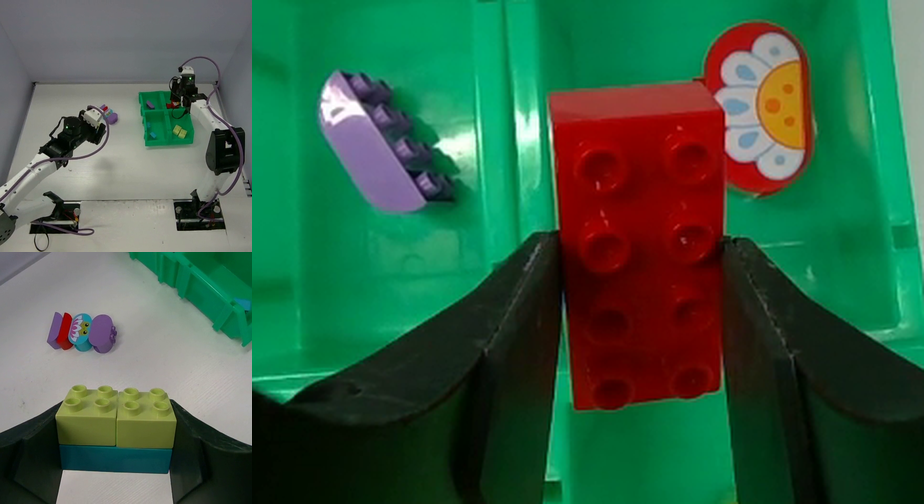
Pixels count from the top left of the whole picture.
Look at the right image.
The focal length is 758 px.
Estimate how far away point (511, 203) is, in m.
0.231
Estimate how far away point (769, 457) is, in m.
0.083
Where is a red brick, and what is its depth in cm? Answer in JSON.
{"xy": [637, 159], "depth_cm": 13.6}
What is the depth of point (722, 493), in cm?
28.4
